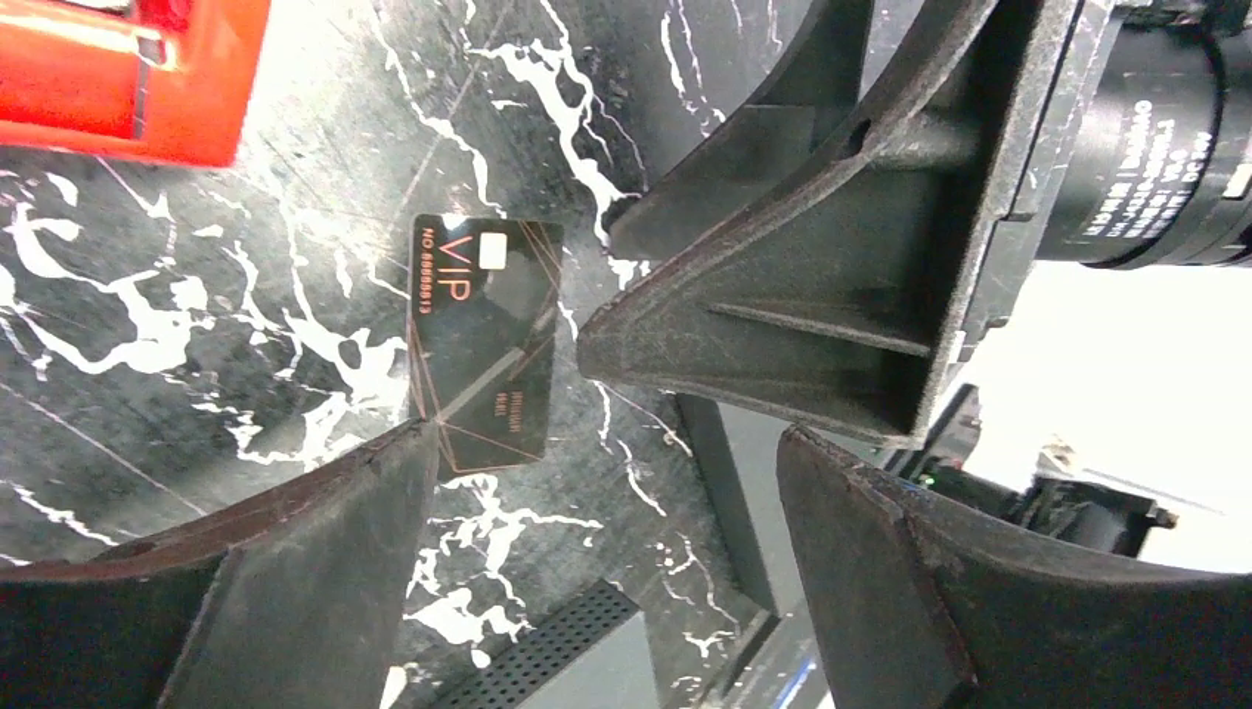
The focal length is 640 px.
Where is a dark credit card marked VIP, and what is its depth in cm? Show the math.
Position in the image: (485, 262)
Opposite edges: (477, 471), (487, 219)
Apparent size = sqrt((487 - 477)^2 + (471 - 219)^2) = 252 px
Real size: about 8.4 cm
Depth = focal length * real size / apparent size = 640 * 8.4 / 252 = 21.3 cm
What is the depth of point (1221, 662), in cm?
4.4
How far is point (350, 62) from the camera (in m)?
0.160
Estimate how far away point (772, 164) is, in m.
0.205
